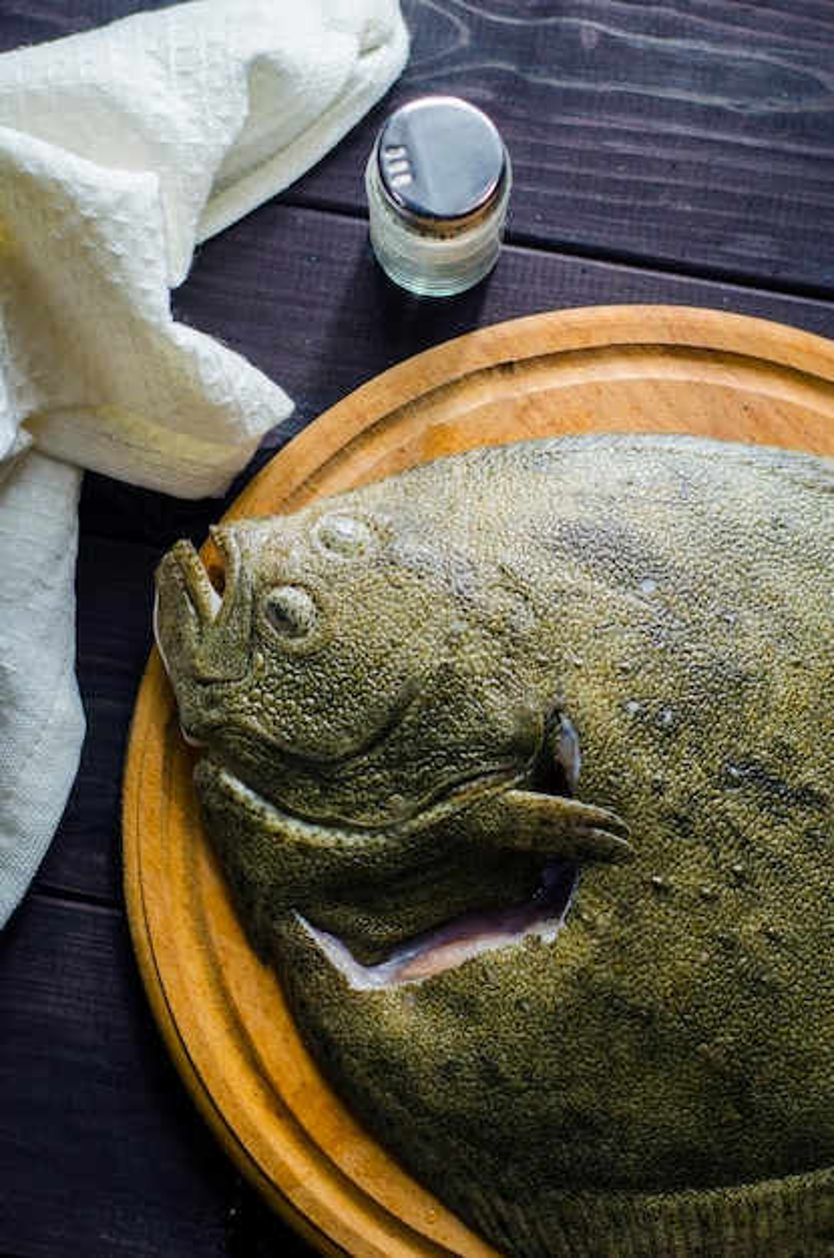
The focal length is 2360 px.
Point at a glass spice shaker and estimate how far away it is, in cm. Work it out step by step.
Location: (437, 195)
Edges: (433, 296), (441, 97)
Size in pixels = sqrt((441 - 433)^2 + (296 - 97)^2) = 199 px
Physical size: about 6.2 cm
Depth = focal length * physical size / size in pixels = 2360 * 6.2 / 199 = 73.5 cm
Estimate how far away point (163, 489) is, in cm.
77.3
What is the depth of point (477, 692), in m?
0.675
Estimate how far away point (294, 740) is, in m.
0.686
